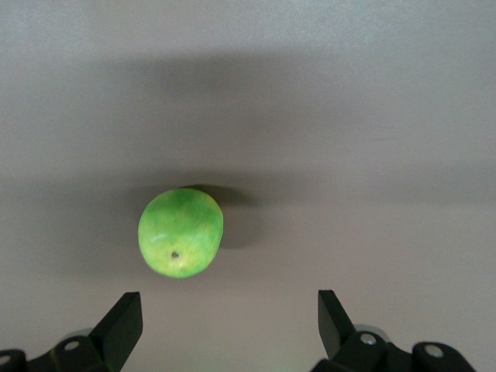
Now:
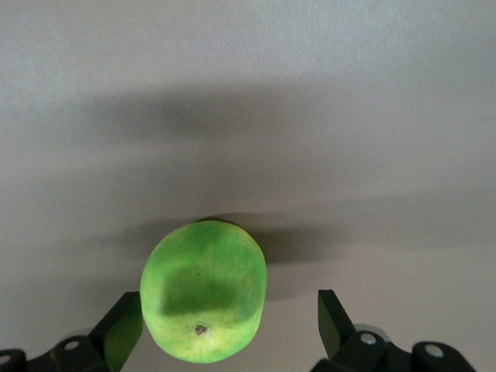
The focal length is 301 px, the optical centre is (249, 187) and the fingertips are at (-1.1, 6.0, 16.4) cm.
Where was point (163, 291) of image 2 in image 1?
[153, 228]
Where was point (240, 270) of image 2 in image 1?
[203, 220]
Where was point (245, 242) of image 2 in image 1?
[209, 204]
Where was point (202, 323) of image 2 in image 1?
[176, 250]
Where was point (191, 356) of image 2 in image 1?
[168, 271]
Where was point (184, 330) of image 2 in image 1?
[164, 254]
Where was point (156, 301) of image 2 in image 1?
[148, 235]
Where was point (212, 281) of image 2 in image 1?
[183, 225]
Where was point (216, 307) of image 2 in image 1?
[185, 240]
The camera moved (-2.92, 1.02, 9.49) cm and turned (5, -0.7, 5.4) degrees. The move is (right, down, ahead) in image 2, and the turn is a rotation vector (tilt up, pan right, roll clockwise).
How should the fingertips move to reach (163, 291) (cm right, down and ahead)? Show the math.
Same point in image 1: (153, 228)
Lens distortion: small
Without the rotation = (153, 228) rotated by (-5, 0.7, -5.4) degrees = (161, 264)
Disparity in y = 264 - 291 = -27 px
Pixels from centre = 264 - 187 = 77 px
Depth = (focal length × move down - pixels from centre × move ahead) / disparity = (301 × 1.02 - 77 × 9.49) / (-27) = (307.02 - 730.73) / (-27) = -423.71 / (-27) = 15.7 cm
Right of the camera = (x - centre x) × depth / focal length = (163 - 249) × 15.7 / 301 = -4.5 cm
Down from the camera = (y - centre y) × depth / focal length = (291 - 187) × 15.7 / 301 = 5.4 cm
Offset = (right, down, depth) - fingertips = (-4.5, 5.4, 15.7) - (-1.1, 6.0, 16.4) = (-3.4, -0.6, -0.7) cm
Between the fingers? maybe
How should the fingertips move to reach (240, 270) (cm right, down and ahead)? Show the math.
Same point in image 1: (203, 220)
Lens distortion: small
Without the rotation = (203, 220) rotated by (-5, 0.7, -5.4) degrees = (211, 251)
Disparity in x = 211 - 240 = -29 px
Pixels from centre = 211 - 249 = -38 px
Depth = (focal length × move right - pixels from centre × move ahead) / disparity = (301 × (-2.92) - (-38) × 9.49) / (-29) = (-878.92 - (-360.62)) / (-29) = -518.3 / (-29) = 17.9 cm
Right of the camera = (x - centre x) × depth / focal length = (240 - 249) × 17.9 / 301 = -0.5 cm
Down from the camera = (y - centre y) × depth / focal length = (270 - 187) × 17.9 / 301 = 4.9 cm
Offset = (right, down, depth) - fingertips = (-0.5, 4.9, 17.9) - (-1.1, 6.0, 16.4) = (0.6, -1.1, 1.5) cm
Between the fingers? no
